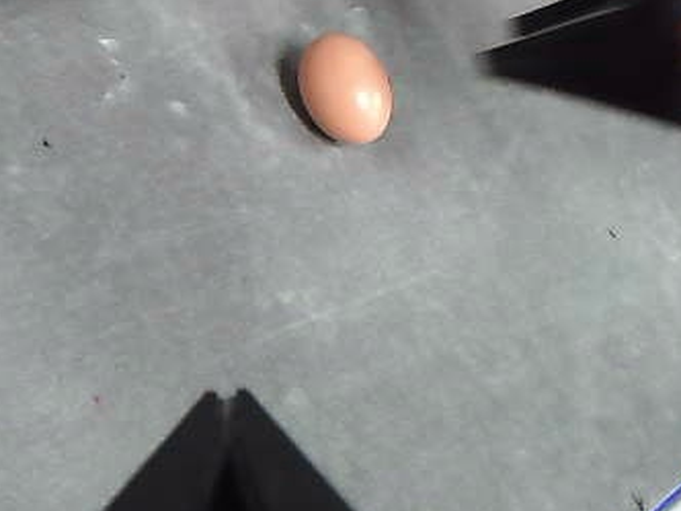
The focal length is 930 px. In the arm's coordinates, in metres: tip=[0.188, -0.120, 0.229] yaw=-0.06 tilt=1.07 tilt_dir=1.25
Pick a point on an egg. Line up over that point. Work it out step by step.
Egg: at (347, 91)
Going straight down, the gripper lands: below the image
Gap right in the image ≈ 0.144 m
Gap up in the image ≈ 0.265 m
Image right, in the arm's axes = (cos(yaw), sin(yaw)) = (cos(-0.06), sin(-0.06)) = (0.998, -0.060)
Image up, in the arm's axes = (-sin(yaw), cos(yaw)) = (0.060, 0.998)
Move = gap right * image right + gap up * image up = 0.144 * (0.998, -0.060) + 0.265 * (0.060, 0.998) = (0.160, 0.256) m
New position = tip + move = (0.188, -0.120) + (0.160, 0.256) = (0.348, 0.136) m
Length of the move = sqrt(0.160^2 + 0.256^2) = 0.302 m
Lined up to begin with (within 0.02 m)? 0.302 >= 0.02, so no
